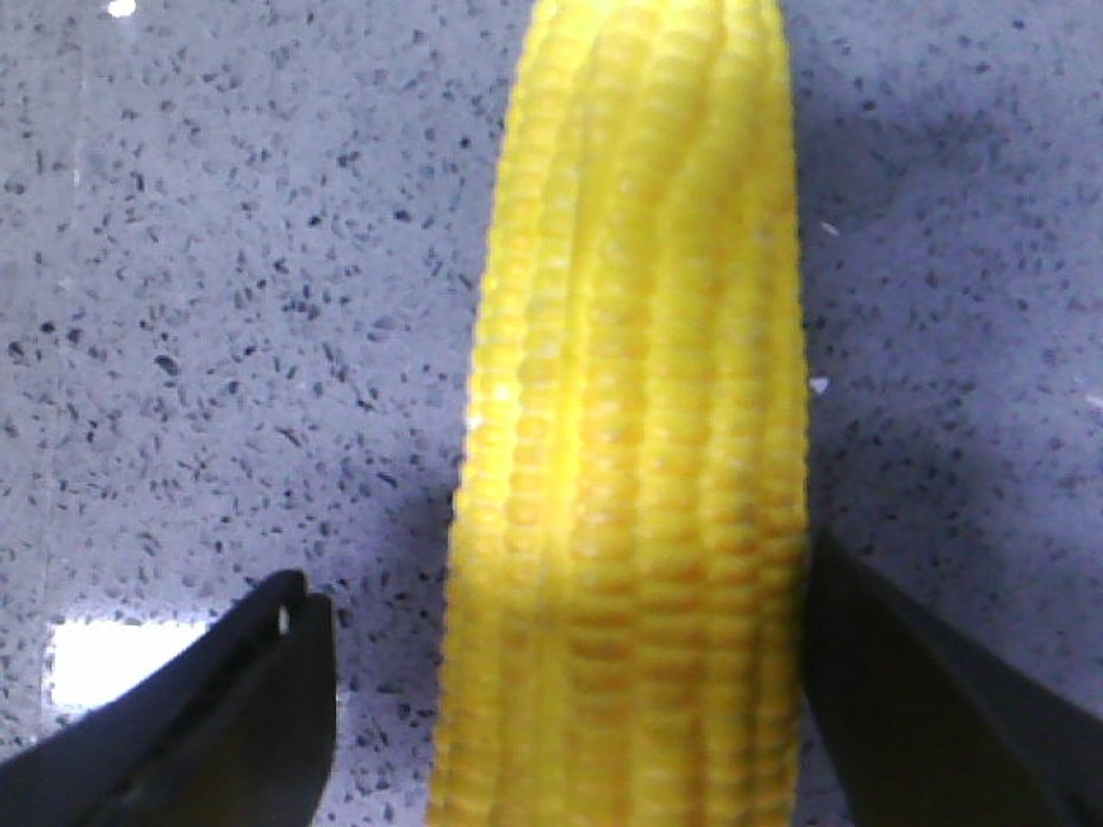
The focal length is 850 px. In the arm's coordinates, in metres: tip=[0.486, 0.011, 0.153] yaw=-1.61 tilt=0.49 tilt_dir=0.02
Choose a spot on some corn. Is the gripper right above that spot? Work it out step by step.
Corn: at (617, 672)
Where the gripper would land: (567, 626)
Gap right in the image ≈ 0.006 m
Gap up in the image ≈ -0.004 m
Image right, in the arm's axes = (cos(yaw), sin(yaw)) = (cos(-1.61), sin(-1.61)) = (-0.039, -0.999)
Image up, in the arm's axes = (-sin(yaw), cos(yaw)) = (0.999, -0.039)
Move = gap right × image right + gap up × image up = 0.006 × (-0.039, -0.999) + (-0.004) × (0.999, -0.039) = (-0.004, -0.006) m
New position = tip + move = (0.486, 0.011) + (-0.004, -0.006) = (0.482, 0.005) m
Length of the move = √((-0.004)² + (-0.006)²) = 0.007 m
Lined up (within 0.02 m)? 0.007 < 0.02, so yes
